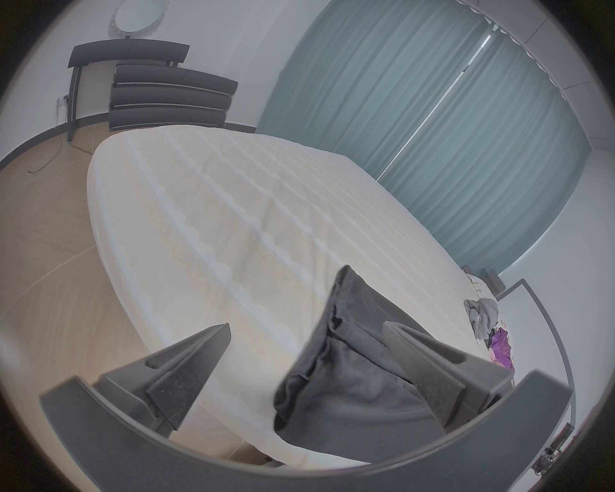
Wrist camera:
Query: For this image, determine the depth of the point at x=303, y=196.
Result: 13.7 in
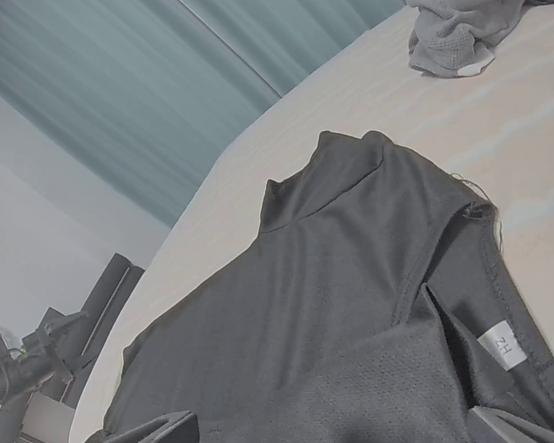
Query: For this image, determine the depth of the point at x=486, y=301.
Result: 4.3 in
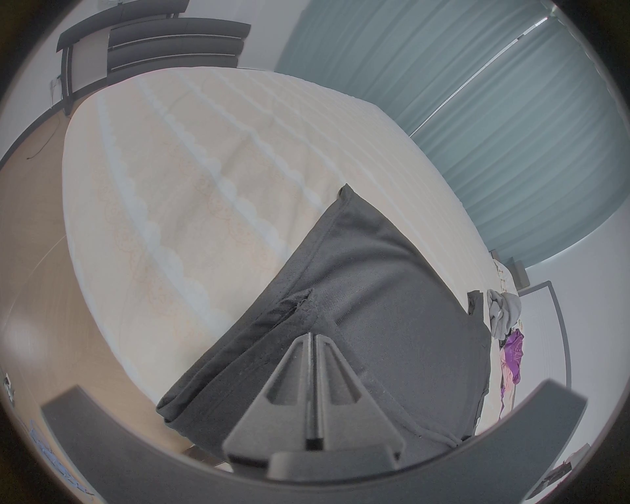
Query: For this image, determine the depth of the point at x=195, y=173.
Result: 5.1 in
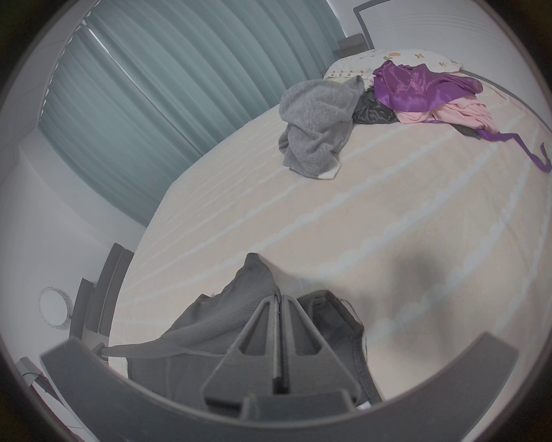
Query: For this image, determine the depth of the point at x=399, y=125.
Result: 8.3 in
